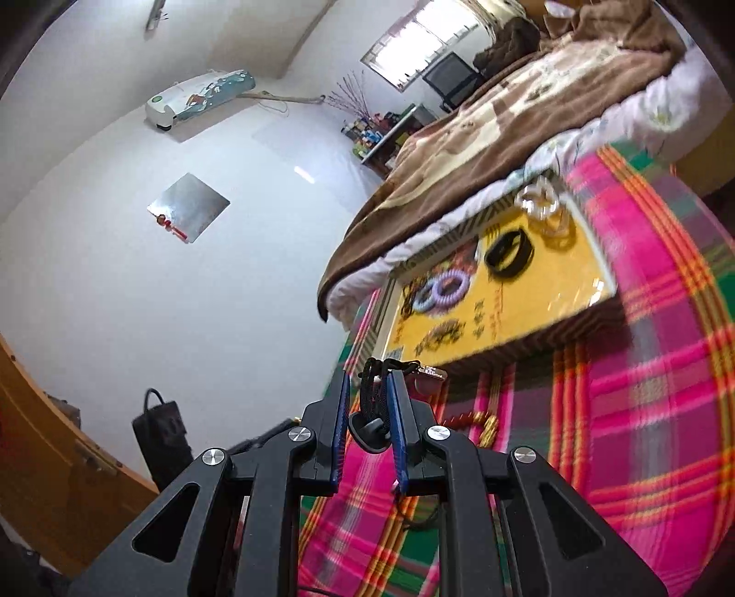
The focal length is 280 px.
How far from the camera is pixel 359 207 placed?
7.225 ft

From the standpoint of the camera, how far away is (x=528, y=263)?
0.265 metres

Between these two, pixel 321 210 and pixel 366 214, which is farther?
pixel 321 210

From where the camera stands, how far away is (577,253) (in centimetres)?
21.2

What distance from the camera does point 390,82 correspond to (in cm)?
206.7

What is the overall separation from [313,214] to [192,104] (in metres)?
1.269

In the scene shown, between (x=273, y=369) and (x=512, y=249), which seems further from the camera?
(x=273, y=369)

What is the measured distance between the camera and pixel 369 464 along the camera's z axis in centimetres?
28.5

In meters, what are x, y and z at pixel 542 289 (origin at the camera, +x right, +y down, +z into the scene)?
(0.168, -0.018, 0.231)

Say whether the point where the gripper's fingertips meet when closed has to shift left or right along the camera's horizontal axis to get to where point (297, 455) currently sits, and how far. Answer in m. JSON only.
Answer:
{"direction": "left", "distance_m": 0.020}

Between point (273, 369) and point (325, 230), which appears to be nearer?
point (273, 369)

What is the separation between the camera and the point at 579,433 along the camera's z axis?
5.25 inches

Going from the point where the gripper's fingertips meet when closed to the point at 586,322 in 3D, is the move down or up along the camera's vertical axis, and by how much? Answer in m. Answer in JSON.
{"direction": "up", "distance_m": 0.027}

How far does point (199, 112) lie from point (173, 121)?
0.689ft

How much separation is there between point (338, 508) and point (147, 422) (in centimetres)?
22.7

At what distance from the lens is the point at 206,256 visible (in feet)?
4.506

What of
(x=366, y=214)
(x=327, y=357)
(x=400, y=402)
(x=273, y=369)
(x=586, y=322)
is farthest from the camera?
(x=327, y=357)

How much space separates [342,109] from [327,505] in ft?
10.302

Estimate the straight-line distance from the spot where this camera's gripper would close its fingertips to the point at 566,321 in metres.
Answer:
0.147

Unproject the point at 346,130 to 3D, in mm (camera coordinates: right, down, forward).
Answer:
(-187, -1801, 2451)

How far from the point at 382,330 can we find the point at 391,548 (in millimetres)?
307

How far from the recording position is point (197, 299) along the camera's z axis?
128.6 cm

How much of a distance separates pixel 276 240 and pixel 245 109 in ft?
4.525

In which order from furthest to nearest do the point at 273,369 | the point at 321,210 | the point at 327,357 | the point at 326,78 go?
the point at 326,78
the point at 321,210
the point at 327,357
the point at 273,369

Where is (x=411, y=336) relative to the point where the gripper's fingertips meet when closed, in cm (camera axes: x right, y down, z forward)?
(6.1, 0.2, 24.7)

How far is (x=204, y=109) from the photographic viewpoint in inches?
55.31

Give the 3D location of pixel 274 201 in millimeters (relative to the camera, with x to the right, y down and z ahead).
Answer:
(-608, -716, 1741)
